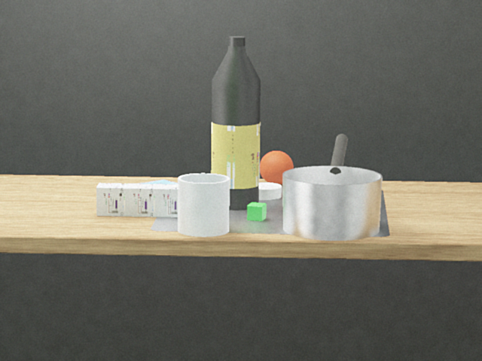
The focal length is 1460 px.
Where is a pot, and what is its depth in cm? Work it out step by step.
Location: (332, 202)
Edges: (282, 187), (381, 187)
Apparent size = 381 - 282 = 99 px
Actual size: about 16.6 cm
Distance = focal length * actual size / apparent size = 1460 * 16.6 / 99 = 244.8 cm
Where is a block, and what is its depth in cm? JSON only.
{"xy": [256, 211], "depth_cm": 255.5}
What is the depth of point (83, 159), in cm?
320.9
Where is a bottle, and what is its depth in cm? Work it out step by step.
Location: (236, 125)
Edges: (236, 36), (236, 210)
Apparent size = 210 - 36 = 174 px
Actual size: about 31.4 cm
Distance = focal length * actual size / apparent size = 1460 * 31.4 / 174 = 263.5 cm
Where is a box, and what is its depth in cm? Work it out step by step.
Location: (137, 200)
Edges: (96, 199), (177, 201)
Apparent size = sqrt((177 - 96)^2 + (201 - 199)^2) = 81 px
Actual size: about 14.4 cm
Distance = focal length * actual size / apparent size = 1460 * 14.4 / 81 = 259.6 cm
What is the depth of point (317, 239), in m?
2.426
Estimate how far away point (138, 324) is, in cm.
328.1
